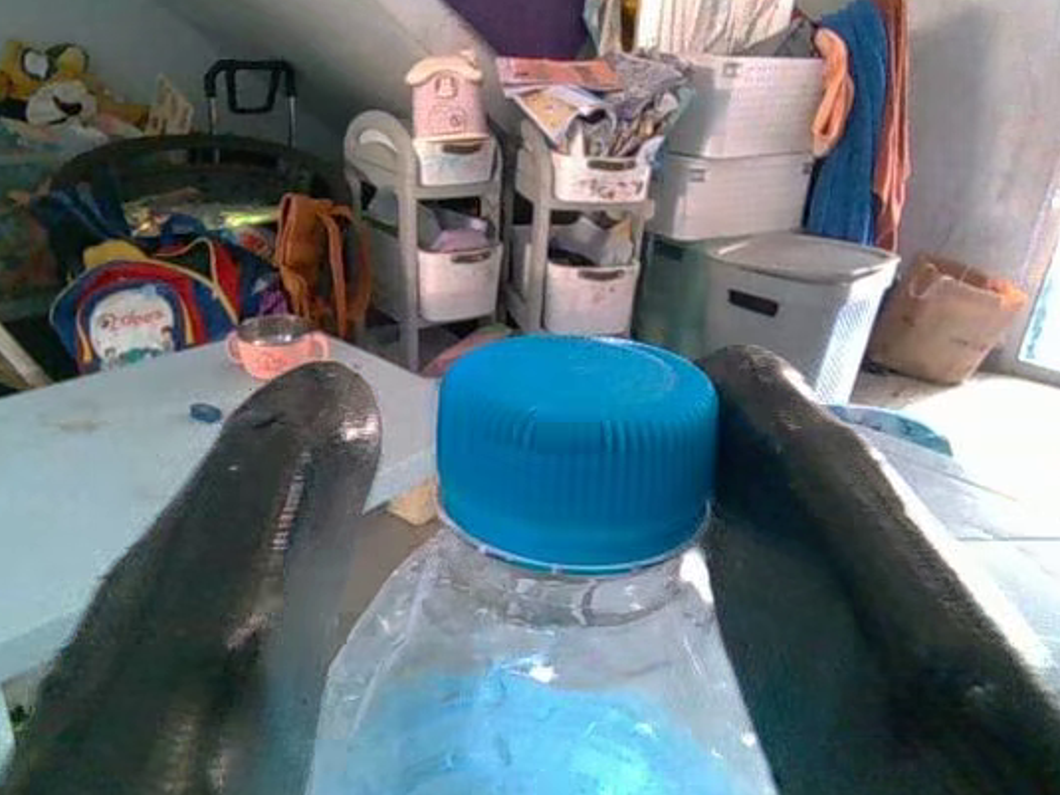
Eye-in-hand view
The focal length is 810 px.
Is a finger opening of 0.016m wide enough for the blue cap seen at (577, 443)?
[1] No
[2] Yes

1

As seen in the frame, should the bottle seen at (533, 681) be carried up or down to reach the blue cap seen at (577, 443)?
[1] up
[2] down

1

